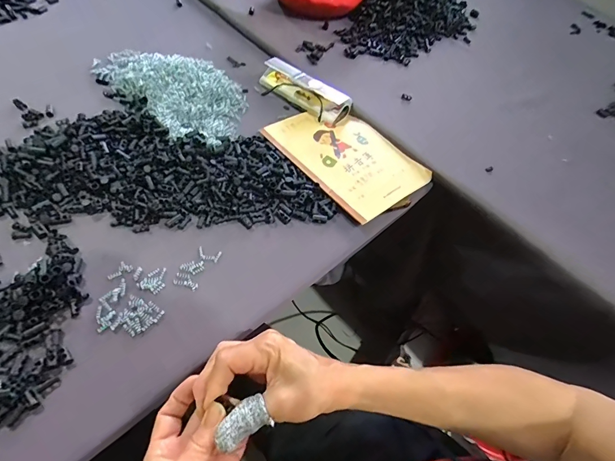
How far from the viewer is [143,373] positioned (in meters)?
0.312

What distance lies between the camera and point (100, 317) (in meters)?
0.337

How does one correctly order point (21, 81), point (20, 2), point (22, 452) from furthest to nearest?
point (20, 2) → point (21, 81) → point (22, 452)

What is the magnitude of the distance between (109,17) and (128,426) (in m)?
0.713

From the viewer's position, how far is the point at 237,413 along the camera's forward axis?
26.5cm

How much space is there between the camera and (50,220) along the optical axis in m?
0.388

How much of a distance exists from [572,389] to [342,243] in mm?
256

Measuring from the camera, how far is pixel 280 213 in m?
0.433

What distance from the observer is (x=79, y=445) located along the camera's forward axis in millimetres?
275

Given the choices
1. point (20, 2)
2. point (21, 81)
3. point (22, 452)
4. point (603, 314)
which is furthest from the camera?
point (20, 2)

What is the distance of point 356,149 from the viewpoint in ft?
1.645

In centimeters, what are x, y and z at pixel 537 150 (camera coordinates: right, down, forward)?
(55.8, -19.4, 86.2)

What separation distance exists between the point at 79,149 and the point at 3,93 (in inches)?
8.09

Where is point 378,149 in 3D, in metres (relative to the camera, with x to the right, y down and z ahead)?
(0.102, -0.116, 0.509)

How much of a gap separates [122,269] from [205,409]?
6.96 inches

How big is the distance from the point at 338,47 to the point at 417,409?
613 mm

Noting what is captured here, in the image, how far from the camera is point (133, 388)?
0.303 metres

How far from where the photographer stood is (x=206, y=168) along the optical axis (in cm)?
44.8

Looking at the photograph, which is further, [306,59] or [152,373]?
[306,59]

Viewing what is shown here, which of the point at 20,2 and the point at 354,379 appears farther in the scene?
the point at 20,2

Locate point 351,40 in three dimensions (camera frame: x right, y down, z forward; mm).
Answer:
(84, -362, 675)

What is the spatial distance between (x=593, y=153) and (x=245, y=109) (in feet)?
2.392

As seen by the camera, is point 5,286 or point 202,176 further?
point 202,176
